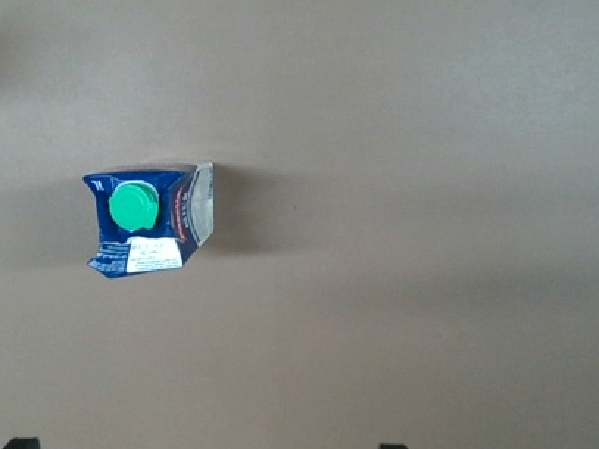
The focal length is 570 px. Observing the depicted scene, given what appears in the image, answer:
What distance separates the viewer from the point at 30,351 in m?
0.581

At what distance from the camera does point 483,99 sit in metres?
0.580

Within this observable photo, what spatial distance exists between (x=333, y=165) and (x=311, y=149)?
2.7 centimetres

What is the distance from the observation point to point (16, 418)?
1.937 ft

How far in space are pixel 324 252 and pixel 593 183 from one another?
0.277 meters

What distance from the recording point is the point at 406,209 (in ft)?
1.932

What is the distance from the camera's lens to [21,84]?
546 millimetres

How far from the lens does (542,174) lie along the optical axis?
0.594 meters

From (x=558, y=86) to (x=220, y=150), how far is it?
13.17 inches

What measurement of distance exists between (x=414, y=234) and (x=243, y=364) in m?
0.223

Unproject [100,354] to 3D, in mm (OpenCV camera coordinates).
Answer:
(-213, 139, 587)

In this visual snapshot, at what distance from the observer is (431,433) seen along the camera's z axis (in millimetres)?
625

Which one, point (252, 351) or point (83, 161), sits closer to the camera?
point (83, 161)

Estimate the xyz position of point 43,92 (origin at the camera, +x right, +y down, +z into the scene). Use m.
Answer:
(-0.252, -0.131, 0.548)

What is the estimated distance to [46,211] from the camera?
563 millimetres

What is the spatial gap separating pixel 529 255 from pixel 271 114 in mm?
299

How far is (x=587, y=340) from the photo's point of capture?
622mm

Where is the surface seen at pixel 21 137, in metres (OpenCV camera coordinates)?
(-0.278, -0.087, 0.552)

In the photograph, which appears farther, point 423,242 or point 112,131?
point 423,242

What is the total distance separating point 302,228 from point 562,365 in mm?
316

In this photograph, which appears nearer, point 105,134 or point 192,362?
point 105,134
